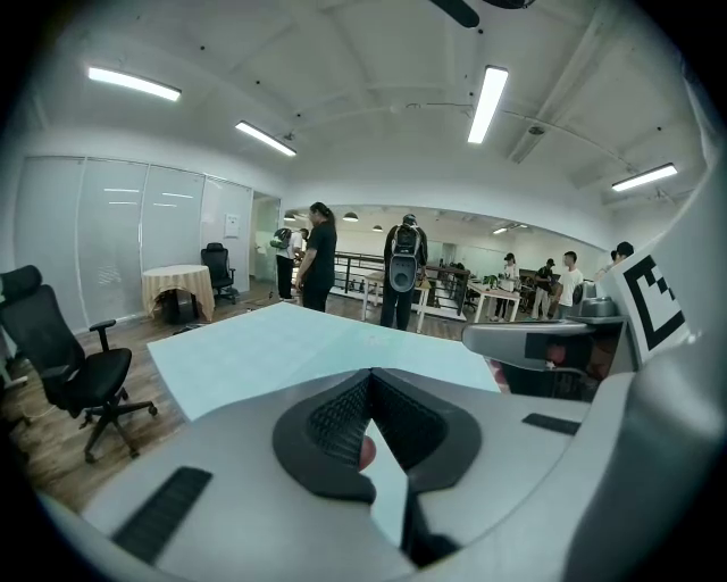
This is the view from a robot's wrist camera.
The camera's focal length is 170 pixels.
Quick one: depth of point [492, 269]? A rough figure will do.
~4.65 metres
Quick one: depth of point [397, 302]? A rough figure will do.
~2.18 metres
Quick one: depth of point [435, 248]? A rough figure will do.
~5.07 metres
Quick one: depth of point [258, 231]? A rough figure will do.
~3.97 metres
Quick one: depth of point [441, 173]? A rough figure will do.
~2.77 metres
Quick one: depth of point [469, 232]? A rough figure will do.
~4.67 metres
